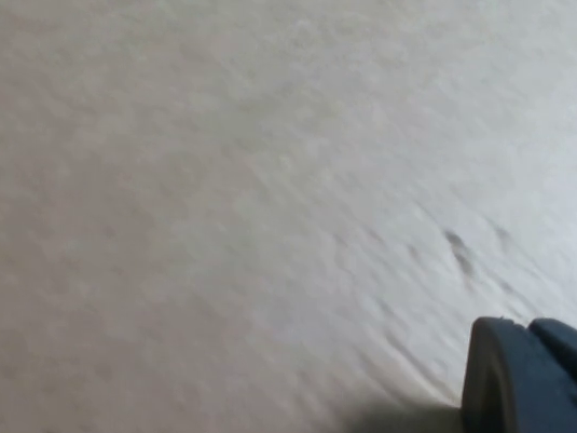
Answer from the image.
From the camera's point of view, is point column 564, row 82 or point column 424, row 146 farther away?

point column 564, row 82

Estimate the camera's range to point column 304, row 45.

16.7 centimetres

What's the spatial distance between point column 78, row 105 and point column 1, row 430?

6.5 centimetres

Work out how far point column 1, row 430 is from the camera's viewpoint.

9.6 centimetres

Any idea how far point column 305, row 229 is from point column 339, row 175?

1.8 centimetres

